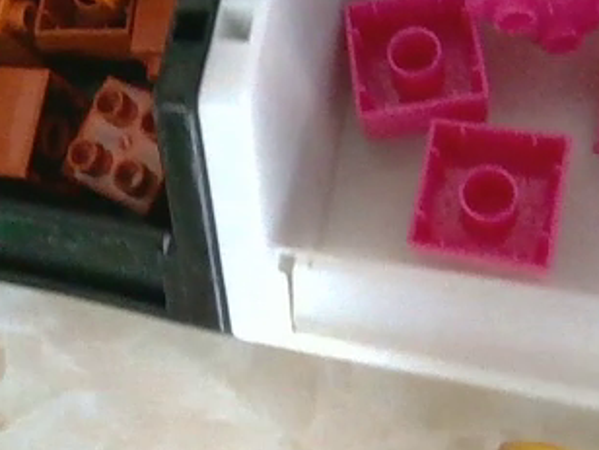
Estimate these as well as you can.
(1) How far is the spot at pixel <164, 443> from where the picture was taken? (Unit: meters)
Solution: 0.212 meters
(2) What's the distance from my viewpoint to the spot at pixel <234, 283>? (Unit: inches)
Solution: 6.6 inches
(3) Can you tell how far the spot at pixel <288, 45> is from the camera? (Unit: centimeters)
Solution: 15.9 centimeters
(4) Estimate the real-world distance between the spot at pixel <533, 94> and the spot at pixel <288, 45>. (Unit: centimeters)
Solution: 7.9 centimeters
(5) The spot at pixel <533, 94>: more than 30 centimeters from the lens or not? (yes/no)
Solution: no
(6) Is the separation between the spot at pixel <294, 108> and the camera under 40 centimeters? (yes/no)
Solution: yes
